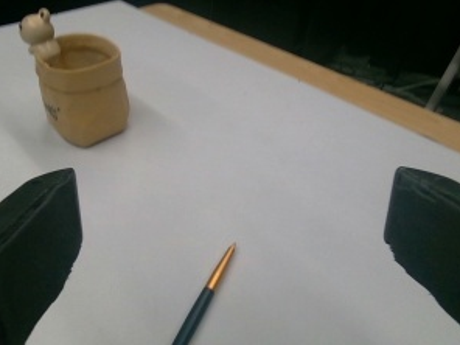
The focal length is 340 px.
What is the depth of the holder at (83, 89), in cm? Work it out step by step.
Real span ≈ 7.3 cm
Opposite edges: (39, 86), (120, 59)
Apparent span = √((120 − 39)² + (86 − 59)²) = 85 px
Depth = focal length × real span / apparent span = 340 × 7.3 / 85 = 29.2 cm
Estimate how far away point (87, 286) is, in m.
0.209
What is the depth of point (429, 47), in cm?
175.4
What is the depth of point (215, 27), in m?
0.602
